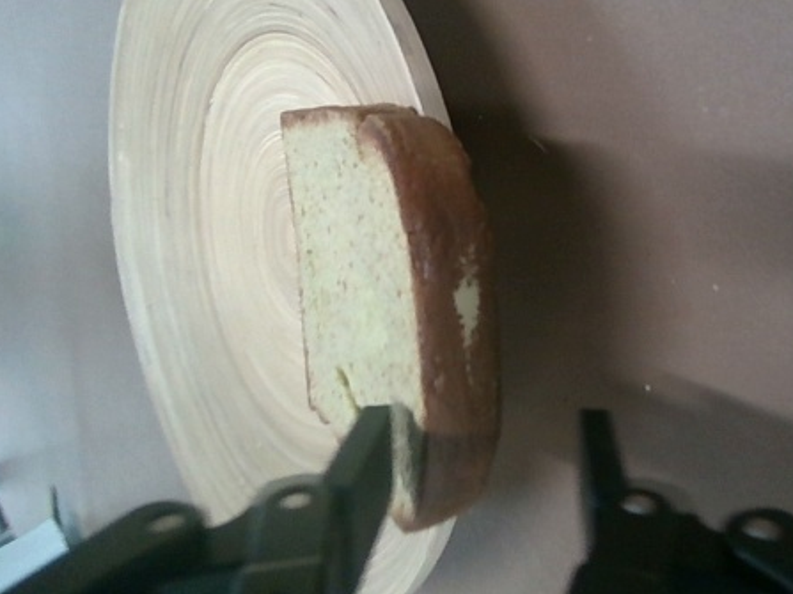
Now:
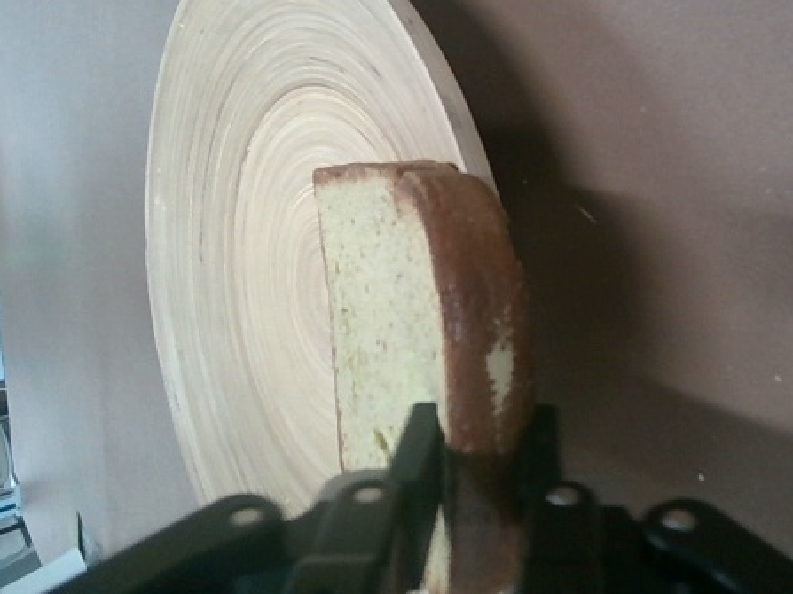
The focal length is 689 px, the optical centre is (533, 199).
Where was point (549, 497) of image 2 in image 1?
on the gripper
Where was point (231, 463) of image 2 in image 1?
[203, 413]
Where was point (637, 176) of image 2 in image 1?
[586, 103]
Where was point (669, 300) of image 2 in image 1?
[617, 221]
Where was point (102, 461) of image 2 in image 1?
[74, 431]
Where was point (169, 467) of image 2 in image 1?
[143, 429]
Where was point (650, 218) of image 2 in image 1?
[598, 144]
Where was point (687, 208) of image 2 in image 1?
[632, 131]
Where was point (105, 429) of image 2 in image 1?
[77, 399]
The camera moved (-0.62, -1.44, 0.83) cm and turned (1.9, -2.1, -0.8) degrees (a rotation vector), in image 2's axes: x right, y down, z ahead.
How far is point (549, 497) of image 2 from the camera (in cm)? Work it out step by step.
Match in image 1: it moves with the camera, so can't triangulate
Depth by eye ≈ 11.8 cm
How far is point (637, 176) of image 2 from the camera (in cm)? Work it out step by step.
Match in image 1: (586, 103)
Lens distortion: small
With the camera's turn undone = (586, 103) rotated by (-1.9, 2.1, 0.8) degrees = (612, 127)
Shift in y = 127 - 176 = -49 px
Pixels from centre = 127 - 199 = -72 px
Depth = (focal length · move down - pixels from centre · move ahead) / shift = (689 · (-1.44) - (-72) · 0.83) / (-49) = (-992.16 - (-59.76)) / (-49) = -932.4 / (-49) = 19.0 cm
